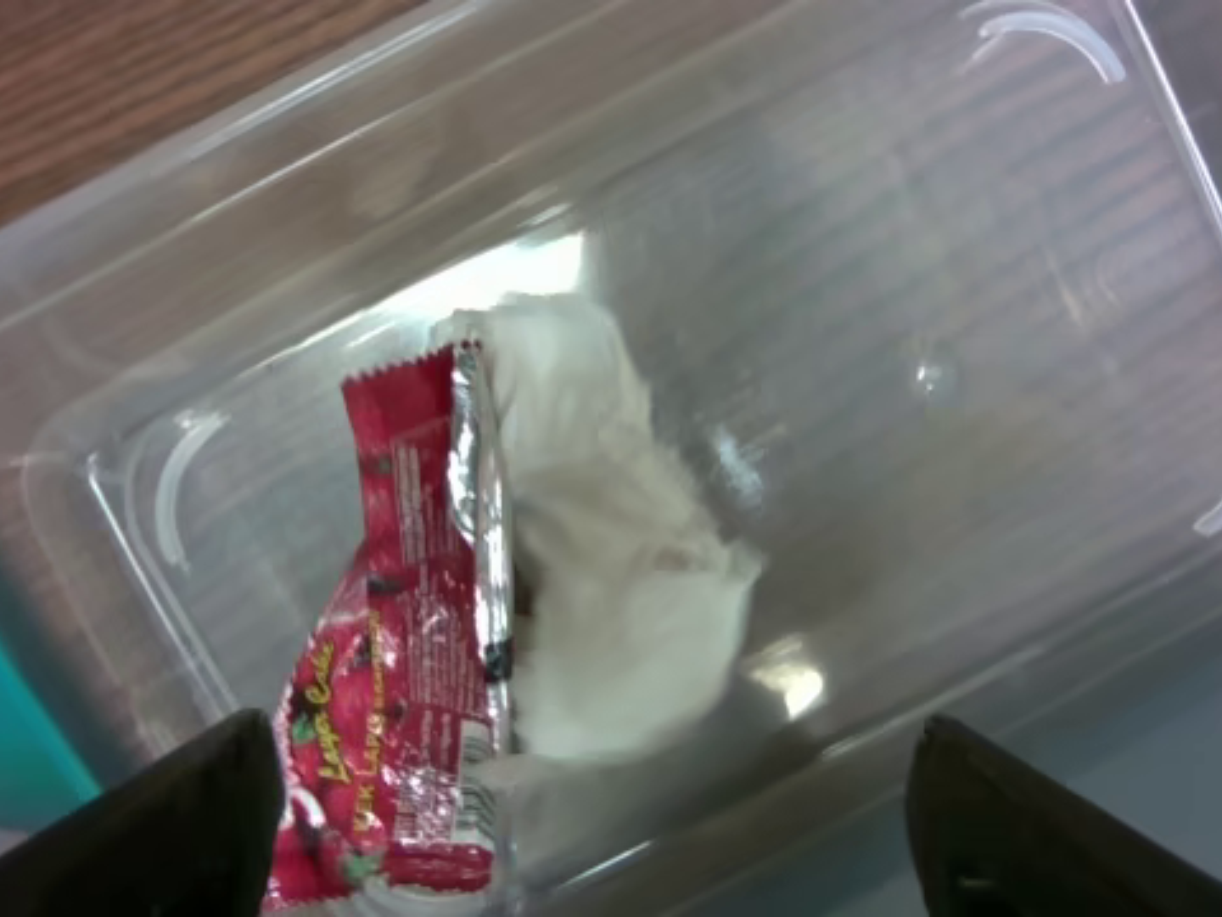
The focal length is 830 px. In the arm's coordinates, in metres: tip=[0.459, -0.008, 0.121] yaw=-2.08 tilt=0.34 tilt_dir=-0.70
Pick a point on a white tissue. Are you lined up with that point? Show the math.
White tissue: at (630, 638)
Where the gripper would land: (567, 585)
Offset right in the picture ~ 0.014 m
Offset up in the picture ~ -0.012 m
Picture right, in the arm's axes = (cos(yaw), sin(yaw)) = (cos(-2.08), sin(-2.08)) = (-0.487, -0.873)
Picture up, in the arm's axes = (-sin(yaw), cos(yaw)) = (0.873, -0.487)
Move = offset right * picture right + offset up * picture up = 0.014 * (-0.487, -0.873) + (-0.012) * (0.873, -0.487) = (-0.017, -0.006) m
Goal = tip + move = (0.459, -0.008) + (-0.017, -0.006) = (0.442, -0.014) m
Distance to move = sqrt((-0.017)**2 + (-0.006)**2) = 0.018 m
Lined up (within 0.02 m)? 0.018 < 0.02, so yes
